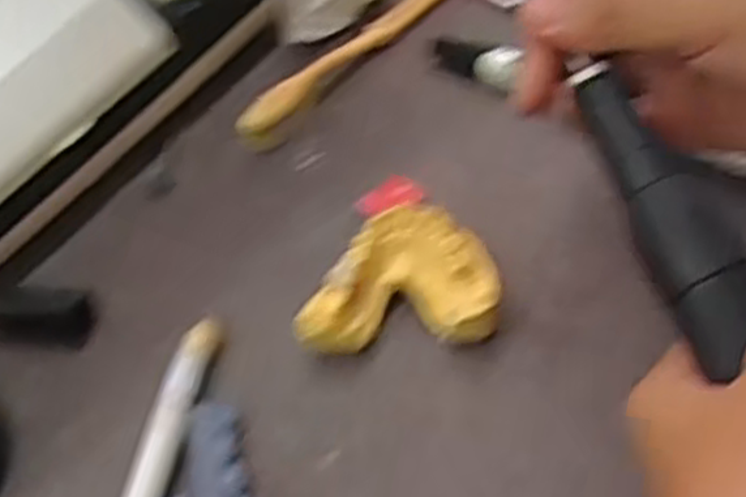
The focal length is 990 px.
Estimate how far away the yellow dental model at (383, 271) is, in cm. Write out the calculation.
Opposite edges: (293, 317), (498, 317)
Real span: about 7.3 cm
Span in the image = 498 - 293 = 205 px
Distance = focal length * real span / span in the image = 990 * 7.3 / 205 = 35.3 cm
